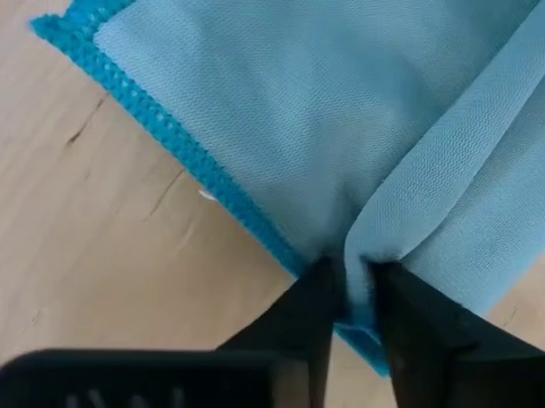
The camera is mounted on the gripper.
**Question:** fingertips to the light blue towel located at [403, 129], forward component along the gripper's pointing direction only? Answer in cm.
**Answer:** 1.5

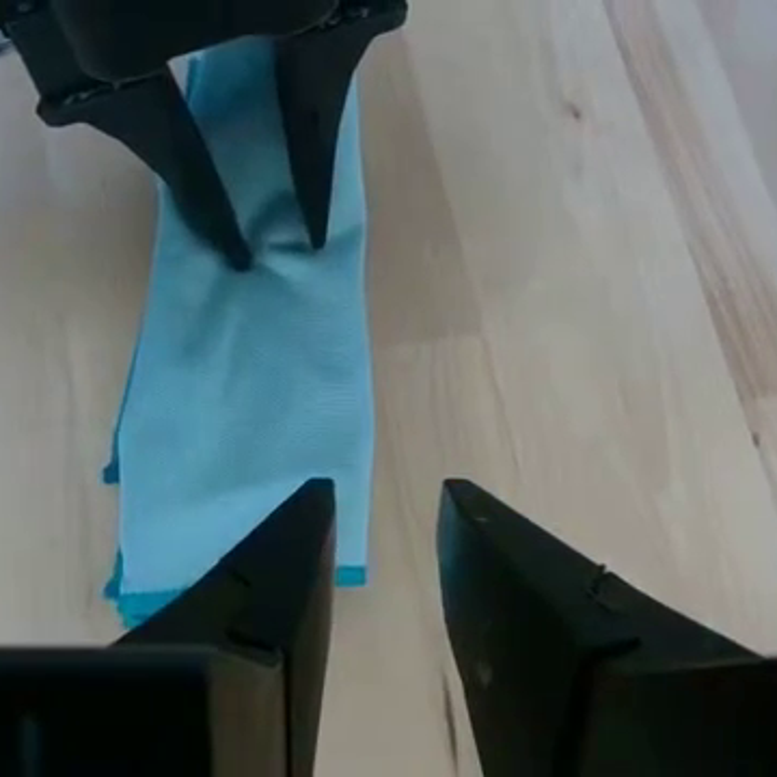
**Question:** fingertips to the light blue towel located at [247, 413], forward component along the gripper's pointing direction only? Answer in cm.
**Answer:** 11.2

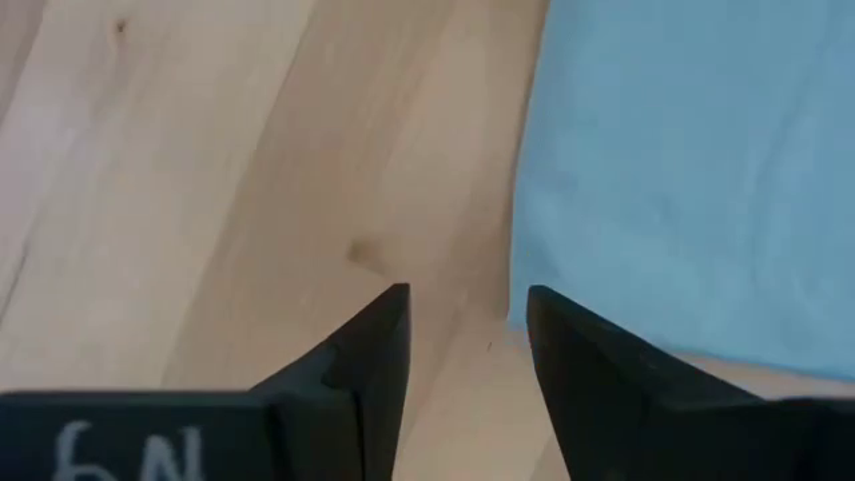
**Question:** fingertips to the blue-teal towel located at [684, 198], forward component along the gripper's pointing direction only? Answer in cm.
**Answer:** 5.4

